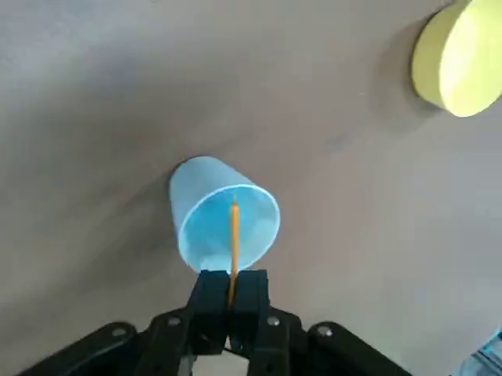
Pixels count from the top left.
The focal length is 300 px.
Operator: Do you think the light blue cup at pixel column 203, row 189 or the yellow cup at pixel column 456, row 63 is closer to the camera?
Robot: The light blue cup
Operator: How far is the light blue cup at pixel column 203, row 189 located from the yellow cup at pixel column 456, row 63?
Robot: 341 millimeters
